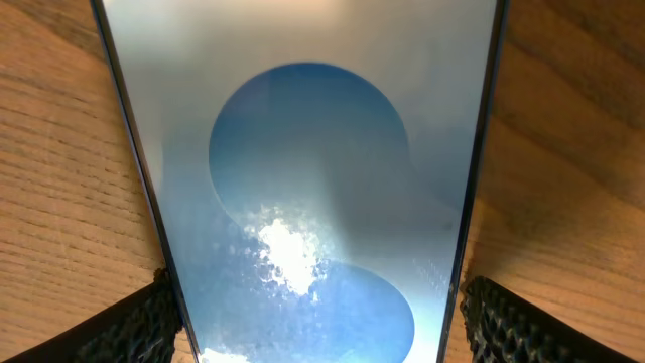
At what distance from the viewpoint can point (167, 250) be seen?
0.086 meters

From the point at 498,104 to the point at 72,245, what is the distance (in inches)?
4.45

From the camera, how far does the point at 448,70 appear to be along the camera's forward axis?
0.227 feet

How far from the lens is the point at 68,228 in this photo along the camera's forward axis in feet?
0.274

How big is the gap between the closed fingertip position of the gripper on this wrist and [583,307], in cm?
8.4

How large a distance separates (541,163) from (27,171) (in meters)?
0.125

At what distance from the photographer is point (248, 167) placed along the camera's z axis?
0.240 feet

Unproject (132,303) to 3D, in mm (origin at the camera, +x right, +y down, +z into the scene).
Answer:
(-45, 28, 76)

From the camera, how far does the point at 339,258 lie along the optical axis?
0.081 meters

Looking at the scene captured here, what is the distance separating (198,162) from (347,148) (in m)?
0.034

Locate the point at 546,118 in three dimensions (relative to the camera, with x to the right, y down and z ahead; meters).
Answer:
(0.053, -0.015, 0.077)

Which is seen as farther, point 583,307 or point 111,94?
point 583,307

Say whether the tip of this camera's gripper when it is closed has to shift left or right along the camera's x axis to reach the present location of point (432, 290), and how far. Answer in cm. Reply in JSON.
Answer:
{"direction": "right", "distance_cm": 3.0}

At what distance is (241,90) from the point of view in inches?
2.67

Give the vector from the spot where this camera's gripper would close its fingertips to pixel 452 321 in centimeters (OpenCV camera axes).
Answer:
(4.1, 1.1, 0.9)

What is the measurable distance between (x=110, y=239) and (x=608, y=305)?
15.0 cm

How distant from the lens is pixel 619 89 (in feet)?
0.246

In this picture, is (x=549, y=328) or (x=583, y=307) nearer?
(x=549, y=328)

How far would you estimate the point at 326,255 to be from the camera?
0.081 meters

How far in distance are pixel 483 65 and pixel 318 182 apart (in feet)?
0.144

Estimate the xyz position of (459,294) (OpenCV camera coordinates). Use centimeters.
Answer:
(4.1, 3.4, 9.9)

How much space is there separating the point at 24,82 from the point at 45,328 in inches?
2.92

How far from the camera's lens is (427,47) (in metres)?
0.067
